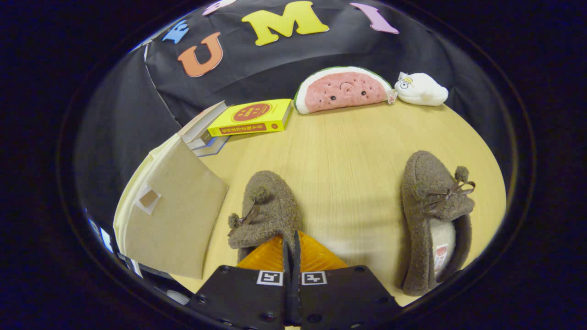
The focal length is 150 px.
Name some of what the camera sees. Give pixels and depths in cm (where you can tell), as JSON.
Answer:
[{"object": "pale wooden round table", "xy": [348, 151], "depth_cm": 26.6}, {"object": "white plush toy", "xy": [420, 89]}, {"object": "plush watermelon slice", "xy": [342, 89], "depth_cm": 33.6}, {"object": "yellow hardcover book", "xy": [252, 118], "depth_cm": 40.9}, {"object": "small bow", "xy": [251, 212]}, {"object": "storage box", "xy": [172, 215]}]

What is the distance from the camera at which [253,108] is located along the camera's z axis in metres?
0.455

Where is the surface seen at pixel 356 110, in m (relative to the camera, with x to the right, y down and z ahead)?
(0.179, -0.200, 0.398)

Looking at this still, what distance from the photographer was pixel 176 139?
16.4cm

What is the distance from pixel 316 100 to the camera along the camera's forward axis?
0.376 m

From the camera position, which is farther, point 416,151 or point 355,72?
point 355,72

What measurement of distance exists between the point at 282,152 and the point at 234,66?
0.636 meters

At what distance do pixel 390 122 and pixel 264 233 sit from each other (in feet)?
1.247

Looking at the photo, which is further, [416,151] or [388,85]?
[388,85]

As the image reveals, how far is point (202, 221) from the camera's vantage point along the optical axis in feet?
0.634

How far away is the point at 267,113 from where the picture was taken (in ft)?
1.362

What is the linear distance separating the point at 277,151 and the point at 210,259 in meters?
0.299

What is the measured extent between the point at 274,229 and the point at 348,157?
193mm

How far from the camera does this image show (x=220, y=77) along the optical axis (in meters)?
0.554

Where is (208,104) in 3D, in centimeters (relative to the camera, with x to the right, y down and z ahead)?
(-52.7, -42.4, 68.2)

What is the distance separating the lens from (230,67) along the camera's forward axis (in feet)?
1.691

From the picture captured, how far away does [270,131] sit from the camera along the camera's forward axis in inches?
17.00

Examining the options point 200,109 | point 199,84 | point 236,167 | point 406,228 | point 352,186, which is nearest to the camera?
point 406,228
